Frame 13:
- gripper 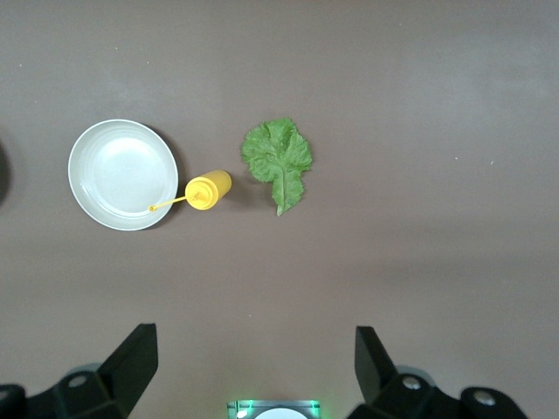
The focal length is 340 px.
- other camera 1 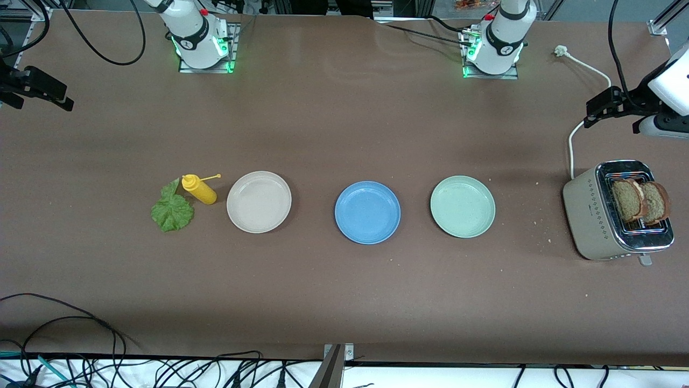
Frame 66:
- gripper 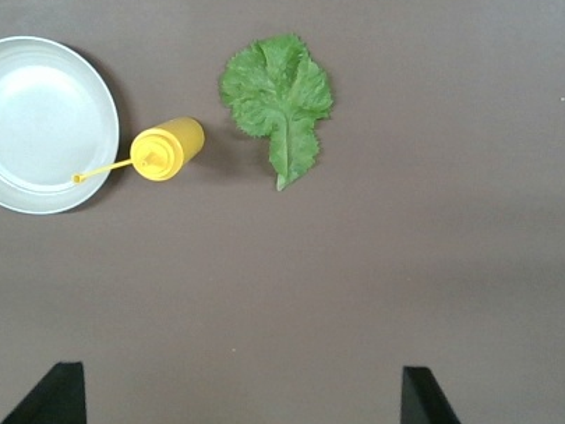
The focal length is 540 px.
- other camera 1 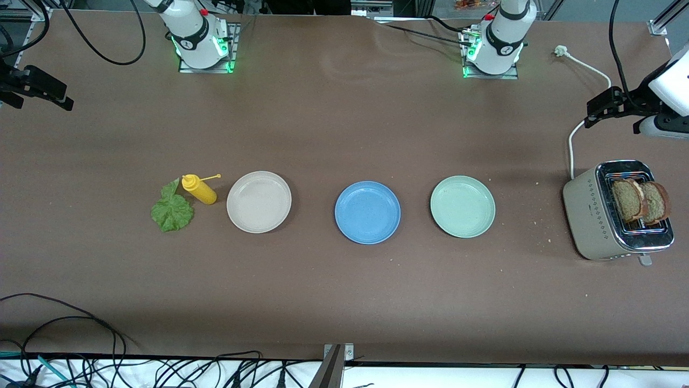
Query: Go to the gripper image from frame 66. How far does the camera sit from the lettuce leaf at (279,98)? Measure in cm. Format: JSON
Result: {"value_cm": 59.0}
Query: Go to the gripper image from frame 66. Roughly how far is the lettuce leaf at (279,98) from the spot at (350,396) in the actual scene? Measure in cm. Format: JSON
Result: {"value_cm": 38.6}
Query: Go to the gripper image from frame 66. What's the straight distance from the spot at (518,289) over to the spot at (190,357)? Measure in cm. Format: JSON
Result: {"value_cm": 41.3}
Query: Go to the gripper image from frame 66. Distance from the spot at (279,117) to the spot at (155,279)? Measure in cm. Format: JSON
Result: {"value_cm": 25.1}
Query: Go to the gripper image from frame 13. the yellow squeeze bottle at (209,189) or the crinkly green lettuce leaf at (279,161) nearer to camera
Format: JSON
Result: {"value": "yellow squeeze bottle"}
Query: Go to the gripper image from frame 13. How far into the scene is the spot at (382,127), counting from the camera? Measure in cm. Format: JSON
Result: {"value_cm": 59.7}
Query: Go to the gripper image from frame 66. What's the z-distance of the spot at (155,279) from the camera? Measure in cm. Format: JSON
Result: {"value_cm": 66.6}
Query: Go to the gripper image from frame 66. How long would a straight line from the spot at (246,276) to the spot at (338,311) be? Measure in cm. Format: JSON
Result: {"value_cm": 12.1}
